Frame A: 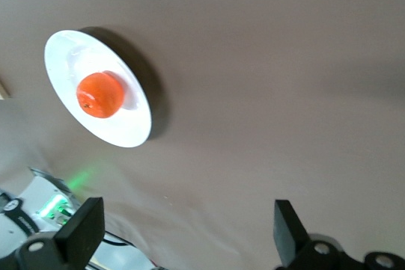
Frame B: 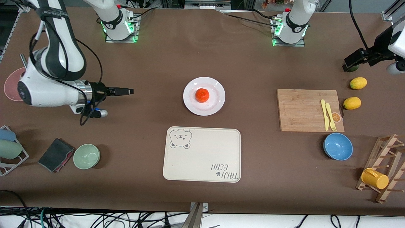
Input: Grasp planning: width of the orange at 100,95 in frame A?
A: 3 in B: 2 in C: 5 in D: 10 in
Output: A
